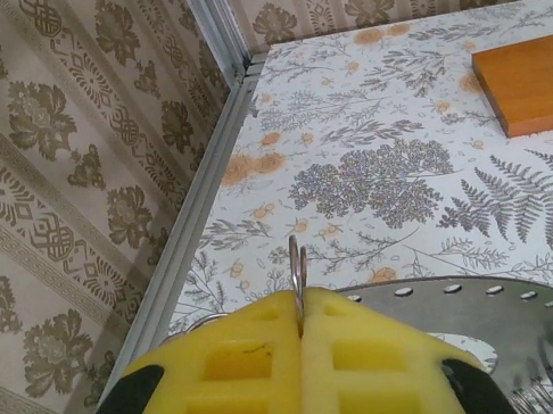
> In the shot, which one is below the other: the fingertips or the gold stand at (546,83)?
The fingertips
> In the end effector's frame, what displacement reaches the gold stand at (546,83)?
Right: 23.6 centimetres / down: 5.4 centimetres / forward: 33.4 centimetres
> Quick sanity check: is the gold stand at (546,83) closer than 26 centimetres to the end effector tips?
Nope
